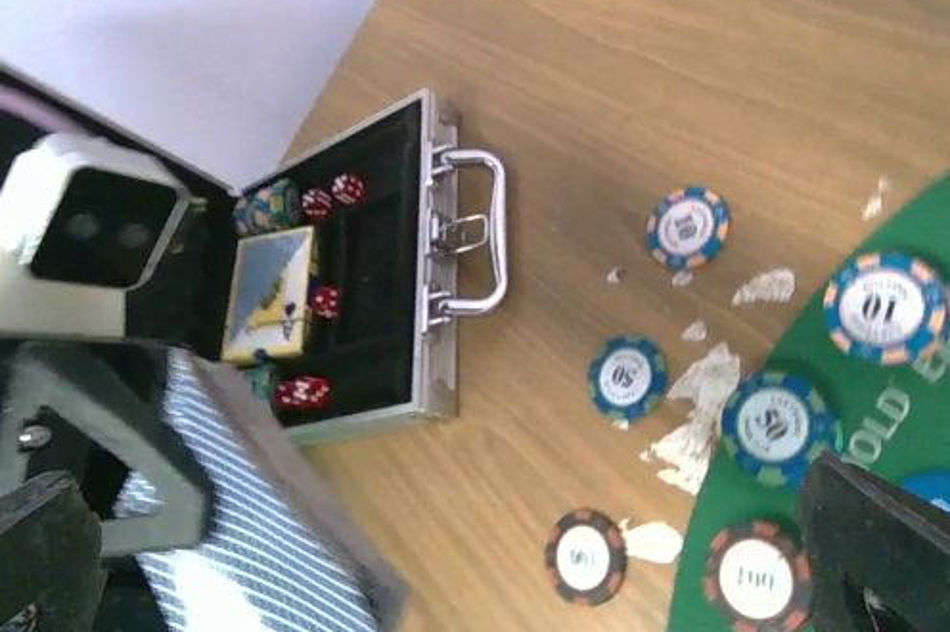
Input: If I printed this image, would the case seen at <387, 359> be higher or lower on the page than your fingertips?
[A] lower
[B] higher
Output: B
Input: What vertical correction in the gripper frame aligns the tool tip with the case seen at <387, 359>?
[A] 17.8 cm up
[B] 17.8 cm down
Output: B
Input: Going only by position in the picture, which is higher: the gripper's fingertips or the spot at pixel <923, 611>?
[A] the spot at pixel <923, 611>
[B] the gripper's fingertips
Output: B
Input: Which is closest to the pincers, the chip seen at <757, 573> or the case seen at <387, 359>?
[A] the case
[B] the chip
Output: B
